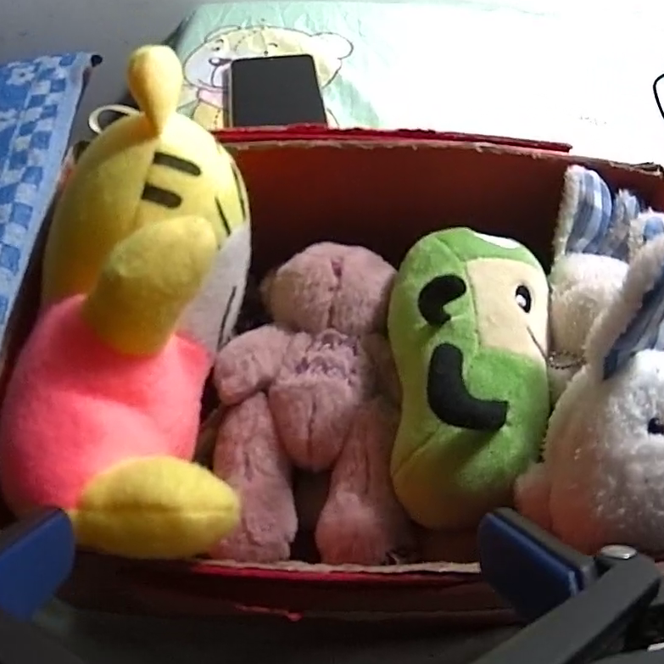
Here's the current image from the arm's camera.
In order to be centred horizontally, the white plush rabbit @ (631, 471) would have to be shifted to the left.
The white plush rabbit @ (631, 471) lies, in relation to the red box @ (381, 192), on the right side of it in the image.
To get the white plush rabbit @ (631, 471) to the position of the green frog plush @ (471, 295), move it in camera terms 0.033 m to the left, 0.058 m up and 0.068 m forward.
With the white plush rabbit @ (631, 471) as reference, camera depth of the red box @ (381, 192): farther.
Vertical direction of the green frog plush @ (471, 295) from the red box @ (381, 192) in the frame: down
